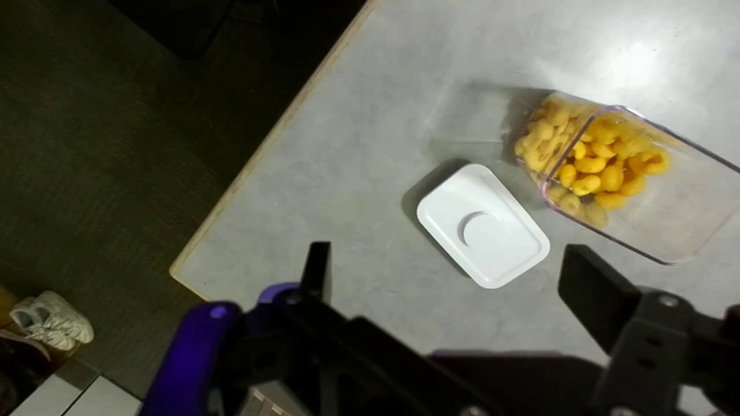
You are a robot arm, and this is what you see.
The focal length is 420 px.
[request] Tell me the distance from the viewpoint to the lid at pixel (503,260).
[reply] 53.7 centimetres
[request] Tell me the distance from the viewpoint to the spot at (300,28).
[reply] 120.3 centimetres
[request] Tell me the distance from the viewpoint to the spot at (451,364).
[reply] 9.3 centimetres
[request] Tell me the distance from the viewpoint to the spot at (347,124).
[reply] 52.2 centimetres
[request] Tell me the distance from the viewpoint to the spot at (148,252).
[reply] 154.3 centimetres
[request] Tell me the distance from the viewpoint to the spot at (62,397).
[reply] 173.7 centimetres
